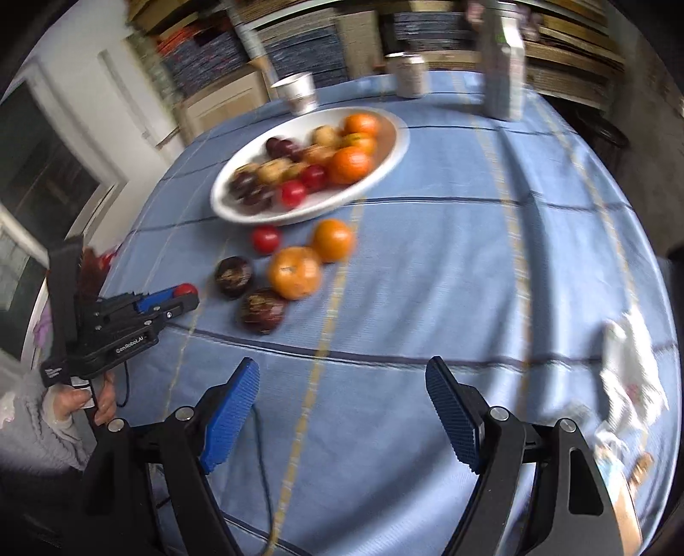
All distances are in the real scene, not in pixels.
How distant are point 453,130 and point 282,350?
0.356 metres

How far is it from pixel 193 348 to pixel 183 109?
5.270 feet

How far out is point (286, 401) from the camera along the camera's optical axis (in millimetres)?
188

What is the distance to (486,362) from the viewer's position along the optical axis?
162mm

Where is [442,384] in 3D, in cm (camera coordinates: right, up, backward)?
(3.8, -3.6, -9.2)

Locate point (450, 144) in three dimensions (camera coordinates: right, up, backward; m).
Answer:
(0.138, 0.191, -0.285)

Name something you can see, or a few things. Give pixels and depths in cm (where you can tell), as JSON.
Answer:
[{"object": "white crumpled cloth", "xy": [631, 368]}, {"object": "tomato", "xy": [186, 289], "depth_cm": 23.9}, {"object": "loose fruits", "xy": [295, 272], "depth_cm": 20.6}]

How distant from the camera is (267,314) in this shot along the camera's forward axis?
0.685ft

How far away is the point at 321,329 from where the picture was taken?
0.211 metres

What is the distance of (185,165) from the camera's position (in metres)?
0.500

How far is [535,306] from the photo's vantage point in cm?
16.6

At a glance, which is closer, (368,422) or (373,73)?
(368,422)

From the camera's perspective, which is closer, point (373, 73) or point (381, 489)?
point (381, 489)

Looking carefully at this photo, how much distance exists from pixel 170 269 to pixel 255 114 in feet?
1.546

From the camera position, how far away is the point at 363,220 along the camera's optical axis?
255 millimetres

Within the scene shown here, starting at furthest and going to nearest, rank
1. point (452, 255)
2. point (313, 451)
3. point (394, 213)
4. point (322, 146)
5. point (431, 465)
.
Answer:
1. point (322, 146)
2. point (394, 213)
3. point (452, 255)
4. point (313, 451)
5. point (431, 465)

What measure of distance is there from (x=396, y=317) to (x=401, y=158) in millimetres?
207

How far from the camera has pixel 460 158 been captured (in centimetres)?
26.8
